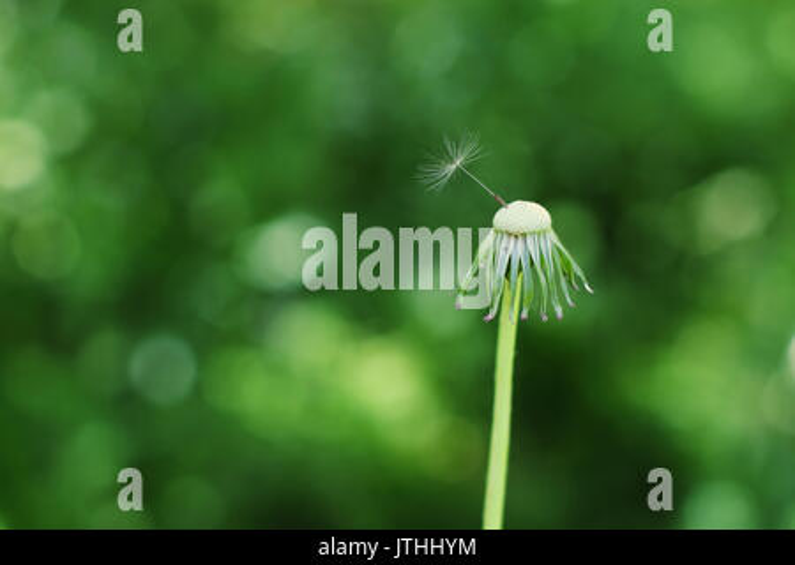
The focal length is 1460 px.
### Estimate depth: the green stem @ 500,412. I need it in cm. Round it. Format: JSON
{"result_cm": 32}

### How far is the white seed head @ 522,218 away from the green stem @ 500,412 (cm)? Round it. Format: JSON
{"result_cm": 4}

### quick q: the white seed head @ 522,218 under 40cm from the cam? Format: JSON
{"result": true}

### What distance is pixel 483,267 from the camera at (cm)? Round it. Format: JSON
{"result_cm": 34}

### Where along the depth axis is pixel 541,283, counting from the camera (cm)? Round it. Format: JSON
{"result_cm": 34}

